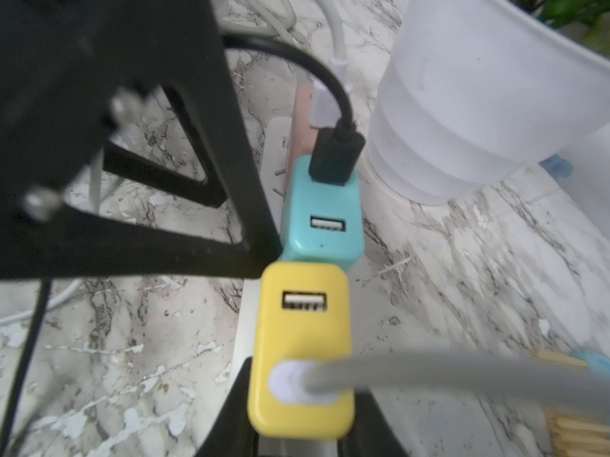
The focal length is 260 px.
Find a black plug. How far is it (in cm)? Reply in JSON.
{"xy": [339, 143], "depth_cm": 7.6}
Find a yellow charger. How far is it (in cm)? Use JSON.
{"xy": [304, 319], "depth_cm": 6.9}
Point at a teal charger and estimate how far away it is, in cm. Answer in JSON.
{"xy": [321, 230], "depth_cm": 7.9}
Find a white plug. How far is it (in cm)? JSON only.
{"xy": [288, 391], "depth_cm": 6.2}
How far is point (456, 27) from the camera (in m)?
0.114
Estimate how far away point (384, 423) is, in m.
0.065
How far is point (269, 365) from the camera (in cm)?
6.4
